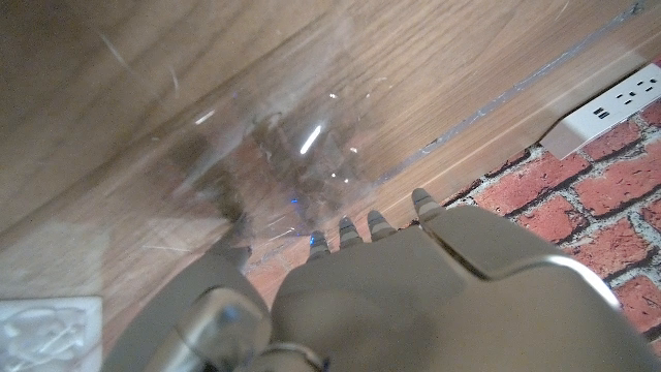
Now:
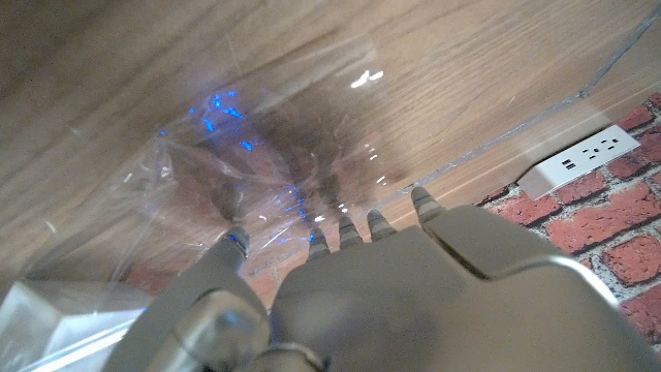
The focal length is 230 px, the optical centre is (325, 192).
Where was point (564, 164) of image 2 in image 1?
[596, 114]
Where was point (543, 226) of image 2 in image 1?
[572, 187]
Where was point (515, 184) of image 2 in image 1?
[538, 145]
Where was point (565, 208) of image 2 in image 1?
[595, 165]
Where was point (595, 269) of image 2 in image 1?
[635, 227]
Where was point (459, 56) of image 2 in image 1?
out of view
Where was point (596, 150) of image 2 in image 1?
[632, 94]
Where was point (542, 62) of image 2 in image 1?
out of view
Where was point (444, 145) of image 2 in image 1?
[475, 82]
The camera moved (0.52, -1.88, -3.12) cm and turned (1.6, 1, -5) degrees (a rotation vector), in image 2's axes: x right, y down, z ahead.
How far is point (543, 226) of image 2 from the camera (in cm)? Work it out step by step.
In image 1: (572, 187)
Lens distortion: small
Corrected for the turn = (572, 187) rotated by (-1.6, -1, 5) degrees = (563, 214)
Parallax in x = 563 - 543 = 20 px
Pixels from centre = 563 - 325 = 238 px
Depth = (focal length × move right - pixels from centre × move ahead) / parallax = (230 × 0.52 - 238 × (-3.12)) / 20 = (119.6 - (-742.56)) / 20 = 862.16 / 20 = 43.1 cm
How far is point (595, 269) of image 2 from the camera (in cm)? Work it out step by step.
In image 1: (635, 227)
Lens distortion: small, but non-square pixels can throw off triangulation
Depth ≈ 39.2 cm
